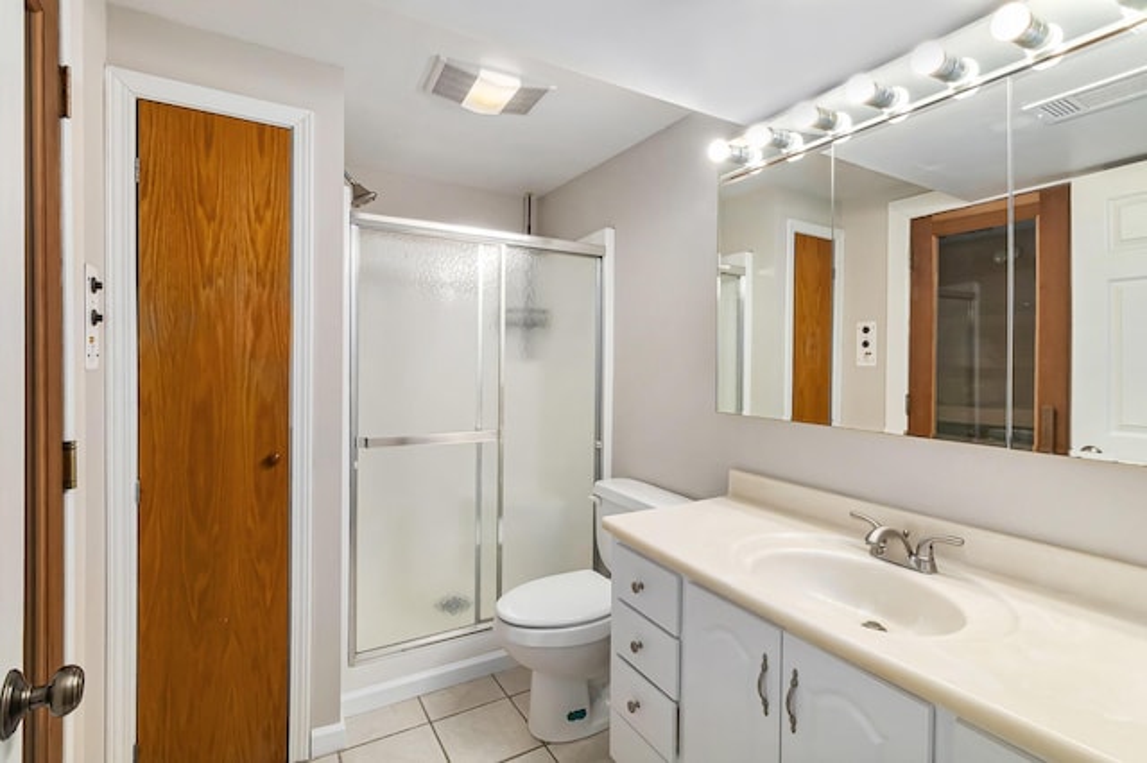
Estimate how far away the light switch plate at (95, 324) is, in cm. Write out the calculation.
Endpoints: (94, 266), (94, 370)
Actual span ≈ 26.6 cm
Span in the image = 370 − 266 = 104 px
Focal length ≈ 510 px
Depth = focal length × actual span ÷ span in the image = 510 × 26.6 ÷ 104 = 130.4 cm
